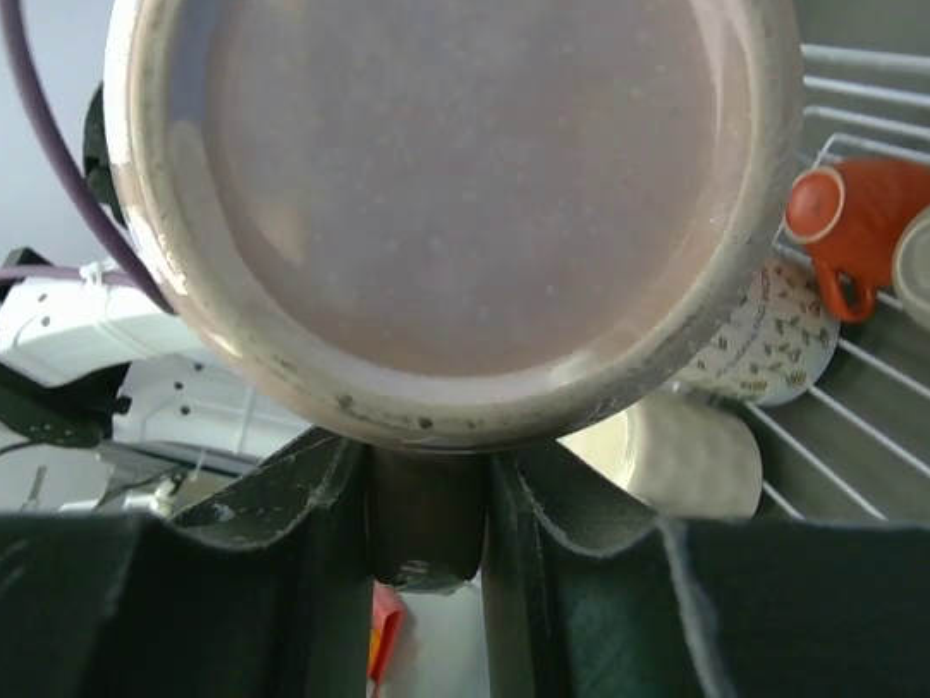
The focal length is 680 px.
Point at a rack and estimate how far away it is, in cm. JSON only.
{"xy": [893, 439], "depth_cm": 33.4}
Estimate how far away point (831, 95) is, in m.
0.438
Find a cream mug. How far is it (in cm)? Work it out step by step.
Position in the image: (770, 349)
Edges: (729, 398), (818, 288)
Span in pixels = √((818 − 729)² + (398 − 288)²) = 141 px
Actual span ≈ 7.4 cm
Depth = focal length × actual span ÷ span in pixels = 680 × 7.4 ÷ 141 = 35.7 cm
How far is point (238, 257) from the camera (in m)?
0.080
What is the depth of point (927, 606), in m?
0.032
